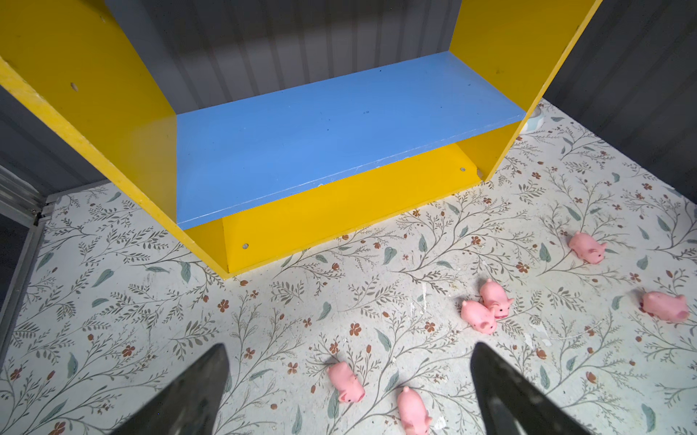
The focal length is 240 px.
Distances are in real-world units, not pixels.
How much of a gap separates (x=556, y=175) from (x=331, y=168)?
46.8 centimetres

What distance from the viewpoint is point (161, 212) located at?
24.8cm

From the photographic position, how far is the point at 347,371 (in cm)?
29.2

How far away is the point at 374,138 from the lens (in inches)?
13.24

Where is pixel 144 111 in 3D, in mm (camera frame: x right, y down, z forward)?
(-233, -113, 278)

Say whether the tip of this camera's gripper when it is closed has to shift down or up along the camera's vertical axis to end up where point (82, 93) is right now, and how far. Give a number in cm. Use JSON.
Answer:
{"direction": "up", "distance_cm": 14.1}

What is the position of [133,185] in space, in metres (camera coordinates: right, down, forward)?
(-0.191, -0.026, 0.216)

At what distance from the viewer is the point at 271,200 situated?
294 millimetres

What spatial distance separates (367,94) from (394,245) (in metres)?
0.234

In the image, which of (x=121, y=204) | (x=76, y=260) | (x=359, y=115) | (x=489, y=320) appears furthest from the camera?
(x=121, y=204)

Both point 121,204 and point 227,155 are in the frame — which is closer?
point 227,155

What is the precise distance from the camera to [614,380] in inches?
11.98

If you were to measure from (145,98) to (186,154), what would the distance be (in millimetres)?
69

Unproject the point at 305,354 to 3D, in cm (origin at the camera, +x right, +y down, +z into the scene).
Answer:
(-5.8, 17.1, 32.7)

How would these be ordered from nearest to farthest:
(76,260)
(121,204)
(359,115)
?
(359,115), (76,260), (121,204)

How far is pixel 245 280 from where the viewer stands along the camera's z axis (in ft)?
1.257

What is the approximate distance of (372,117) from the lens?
361 millimetres

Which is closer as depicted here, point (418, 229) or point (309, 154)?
point (309, 154)

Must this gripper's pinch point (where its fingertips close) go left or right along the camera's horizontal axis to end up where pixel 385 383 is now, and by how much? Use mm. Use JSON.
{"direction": "right", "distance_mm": 47}

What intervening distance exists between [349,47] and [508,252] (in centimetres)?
48.9

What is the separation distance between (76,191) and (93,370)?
354 mm

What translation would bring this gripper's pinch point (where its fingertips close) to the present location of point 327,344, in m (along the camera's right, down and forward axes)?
(-0.028, 0.111, 0.239)

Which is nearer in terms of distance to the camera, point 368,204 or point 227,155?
point 227,155

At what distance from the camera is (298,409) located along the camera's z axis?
0.296m

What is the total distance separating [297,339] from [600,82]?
0.805 meters

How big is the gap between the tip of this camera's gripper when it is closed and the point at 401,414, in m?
0.248

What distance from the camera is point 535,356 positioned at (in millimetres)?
320
